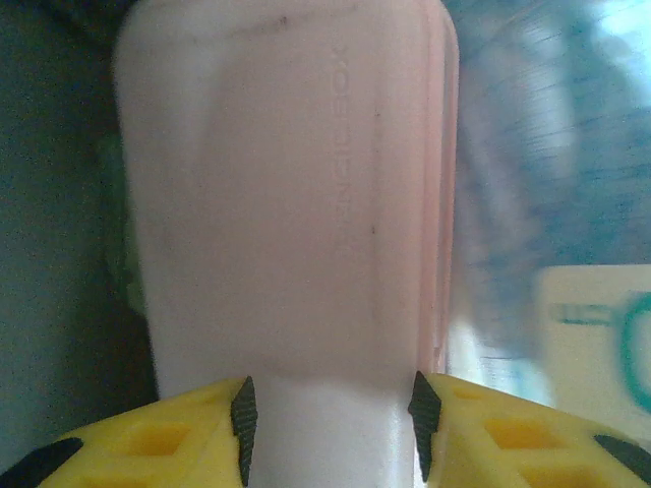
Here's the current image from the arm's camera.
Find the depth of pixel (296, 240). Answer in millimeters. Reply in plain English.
The depth is 98 millimeters.
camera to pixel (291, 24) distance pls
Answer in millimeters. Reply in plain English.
It's about 89 millimeters away.
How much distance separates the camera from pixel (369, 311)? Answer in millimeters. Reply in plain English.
It's roughly 95 millimeters from the lens.
